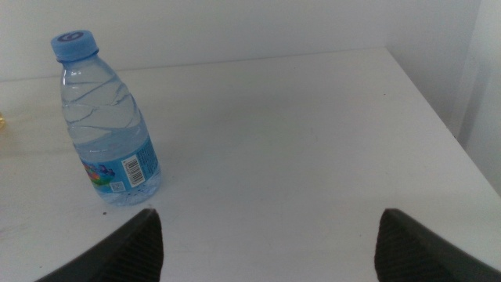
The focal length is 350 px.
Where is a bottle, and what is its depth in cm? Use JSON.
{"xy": [102, 113], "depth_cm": 29.8}
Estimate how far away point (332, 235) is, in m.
0.300
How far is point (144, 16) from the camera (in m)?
0.581
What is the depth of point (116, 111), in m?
0.302
